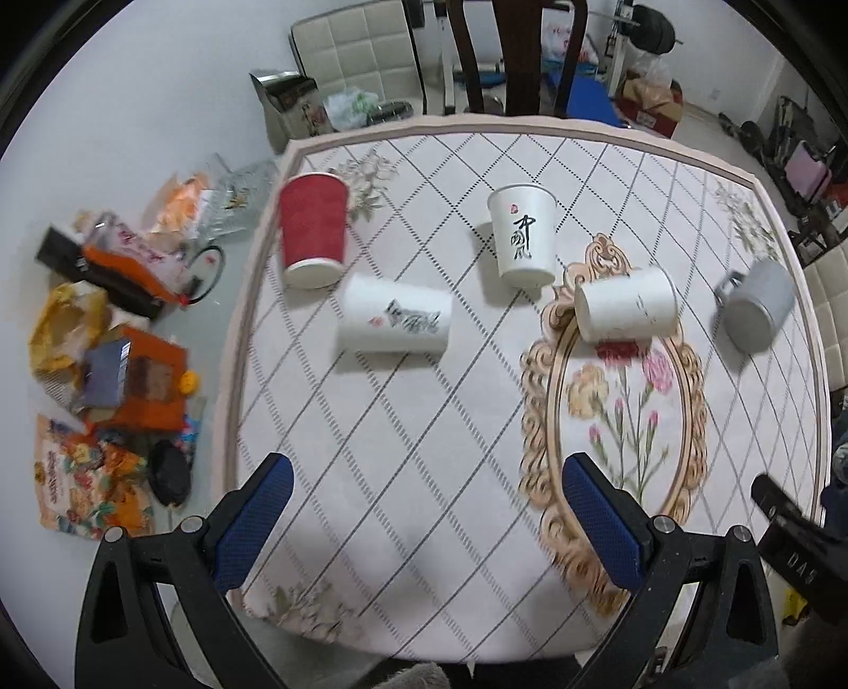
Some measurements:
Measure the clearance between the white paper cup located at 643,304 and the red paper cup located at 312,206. 22 centimetres
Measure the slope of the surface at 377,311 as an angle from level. 20°
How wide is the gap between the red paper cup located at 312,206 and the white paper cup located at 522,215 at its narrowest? 15 centimetres
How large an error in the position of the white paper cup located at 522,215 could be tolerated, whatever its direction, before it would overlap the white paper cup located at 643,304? 2 centimetres
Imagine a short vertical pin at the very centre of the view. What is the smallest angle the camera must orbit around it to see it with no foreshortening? 71°
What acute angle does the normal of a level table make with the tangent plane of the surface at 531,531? 90°
